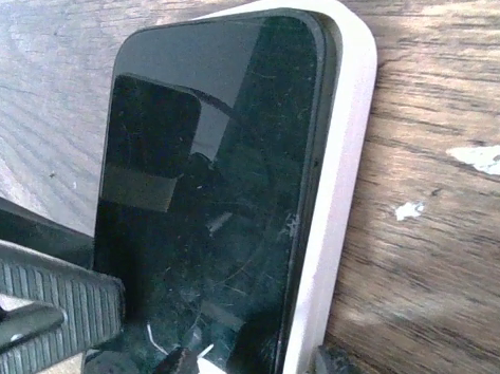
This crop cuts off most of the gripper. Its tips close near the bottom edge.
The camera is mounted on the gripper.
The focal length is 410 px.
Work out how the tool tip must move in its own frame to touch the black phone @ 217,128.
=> left 1.0 centimetres / up 5.0 centimetres / forward 3.0 centimetres
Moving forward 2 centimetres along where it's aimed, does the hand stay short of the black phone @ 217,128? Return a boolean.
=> true
